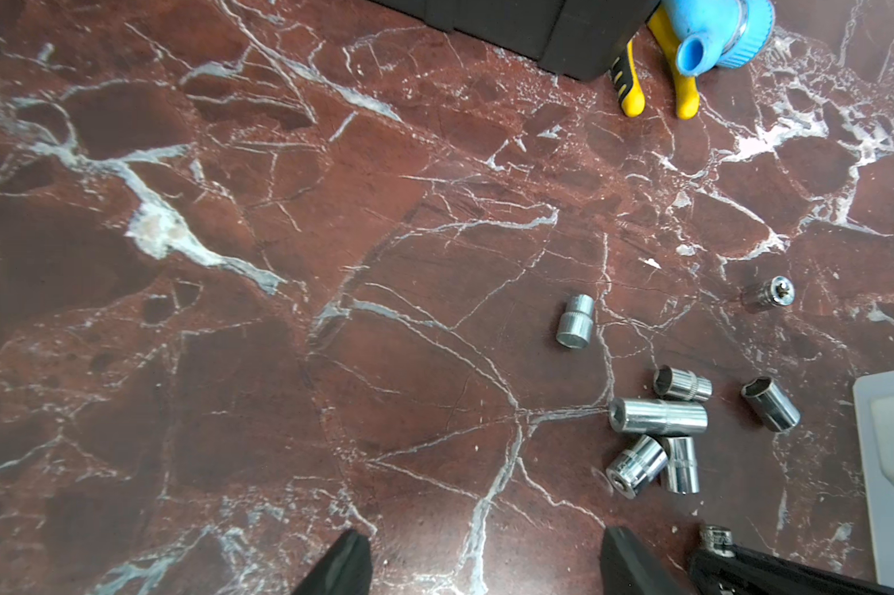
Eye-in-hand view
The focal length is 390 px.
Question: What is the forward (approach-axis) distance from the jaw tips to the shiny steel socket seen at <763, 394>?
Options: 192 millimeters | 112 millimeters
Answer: 112 millimeters

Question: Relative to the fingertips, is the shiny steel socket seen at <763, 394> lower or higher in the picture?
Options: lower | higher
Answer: higher

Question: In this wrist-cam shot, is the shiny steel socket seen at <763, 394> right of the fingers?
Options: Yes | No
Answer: Yes

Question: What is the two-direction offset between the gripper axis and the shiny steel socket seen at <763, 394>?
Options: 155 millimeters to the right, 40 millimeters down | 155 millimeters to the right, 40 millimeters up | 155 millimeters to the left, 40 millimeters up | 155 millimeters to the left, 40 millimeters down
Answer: 155 millimeters to the right, 40 millimeters down

